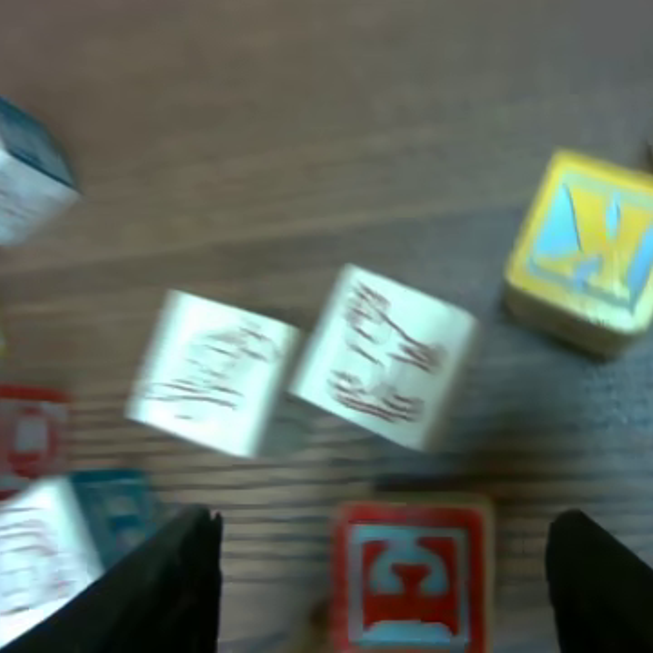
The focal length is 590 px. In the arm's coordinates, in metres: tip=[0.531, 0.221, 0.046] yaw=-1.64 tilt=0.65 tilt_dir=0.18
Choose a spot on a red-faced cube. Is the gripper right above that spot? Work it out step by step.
Red-faced cube: at (410, 579)
Going straight down, the gripper lands at: (417, 524)
Offset right in the image ≈ -0.001 m
Offset up in the image ≈ -0.010 m
Image right, in the arm's axes = (cos(yaw), sin(yaw)) = (cos(-1.64), sin(-1.64)) = (-0.069, -0.998)
Image up, in the arm's axes = (-sin(yaw), cos(yaw)) = (0.998, -0.069)
Move = offset right * image right + offset up * image up = -0.001 * (-0.069, -0.998) + (-0.010) * (0.998, -0.069) = (-0.010, 0.002) m
Goal = tip + move = (0.531, 0.221) + (-0.010, 0.002) = (0.521, 0.223) m
Distance to move = sqrt((-0.010)^2 + 0.002^2) = 0.010 m
Lined up (within 0.02 m)? 0.010 < 0.02, so yes
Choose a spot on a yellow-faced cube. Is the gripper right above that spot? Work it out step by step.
Yellow-faced cube: at (603, 249)
Going straight down, the gripper lands at: (417, 524)
Offset right in the image ≈ 0.036 m
Offset up in the image ≈ 0.054 m
Image right, in the arm's axes = (cos(yaw), sin(yaw)) = (cos(-1.64), sin(-1.64)) = (-0.069, -0.998)
Image up, in the arm's axes = (-sin(yaw), cos(yaw)) = (0.998, -0.069)
Move = offset right * image right + offset up * image up = 0.036 * (-0.069, -0.998) + 0.054 * (0.998, -0.069) = (0.051, -0.040) m
Goal = tip + move = (0.531, 0.221) + (0.051, -0.040) = (0.582, 0.181) m
Distance to move = sqrt(0.051^2 + (-0.040)^2) = 0.065 m
Lined up (within 0.02 m)? 0.065 >= 0.02, so no
